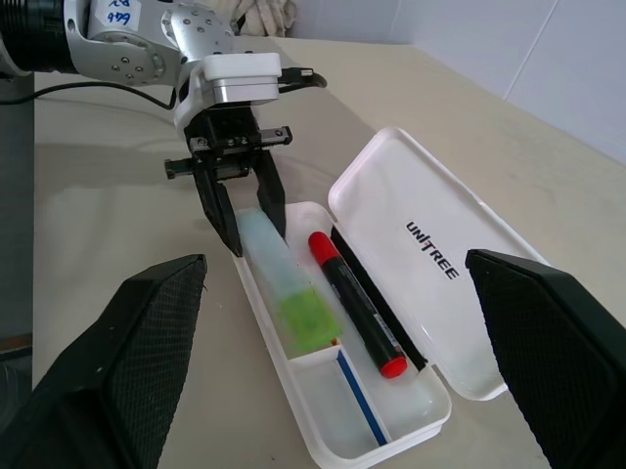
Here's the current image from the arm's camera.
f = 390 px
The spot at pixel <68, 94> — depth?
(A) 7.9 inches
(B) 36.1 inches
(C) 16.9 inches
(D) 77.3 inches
C
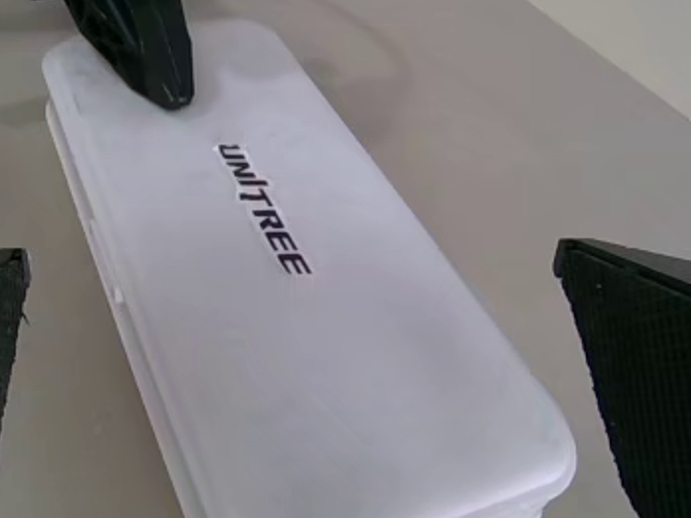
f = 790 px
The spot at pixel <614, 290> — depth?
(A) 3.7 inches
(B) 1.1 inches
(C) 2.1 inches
A
